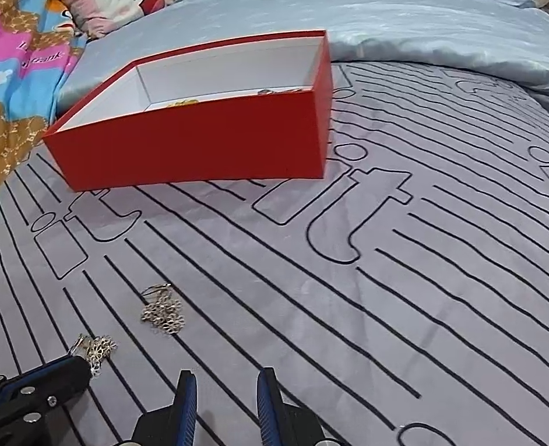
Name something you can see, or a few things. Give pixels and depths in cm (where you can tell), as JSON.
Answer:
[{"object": "pale blue cover", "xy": [456, 18]}, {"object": "red box", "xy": [194, 151], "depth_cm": 25.2}]

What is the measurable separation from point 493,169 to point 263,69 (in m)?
0.253

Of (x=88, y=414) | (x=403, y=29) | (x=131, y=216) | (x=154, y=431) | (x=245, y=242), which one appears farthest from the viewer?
(x=403, y=29)

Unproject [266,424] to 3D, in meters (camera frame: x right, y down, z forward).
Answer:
(-0.001, 0.056, 0.091)

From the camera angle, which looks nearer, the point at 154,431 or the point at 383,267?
the point at 154,431

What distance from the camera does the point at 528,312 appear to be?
0.153 metres

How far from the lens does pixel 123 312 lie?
0.192 m

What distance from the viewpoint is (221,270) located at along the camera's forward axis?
0.671 ft

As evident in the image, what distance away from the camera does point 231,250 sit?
0.703 ft

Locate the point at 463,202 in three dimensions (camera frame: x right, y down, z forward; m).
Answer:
(0.125, -0.019, 0.217)

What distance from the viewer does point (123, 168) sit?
273mm

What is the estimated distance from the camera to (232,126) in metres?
0.232

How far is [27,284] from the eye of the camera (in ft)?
0.727

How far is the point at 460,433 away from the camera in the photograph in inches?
4.71

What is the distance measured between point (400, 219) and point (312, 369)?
0.358ft

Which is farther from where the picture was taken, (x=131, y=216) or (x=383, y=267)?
(x=131, y=216)

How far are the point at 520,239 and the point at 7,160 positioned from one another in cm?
62.8

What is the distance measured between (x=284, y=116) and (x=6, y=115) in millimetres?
508
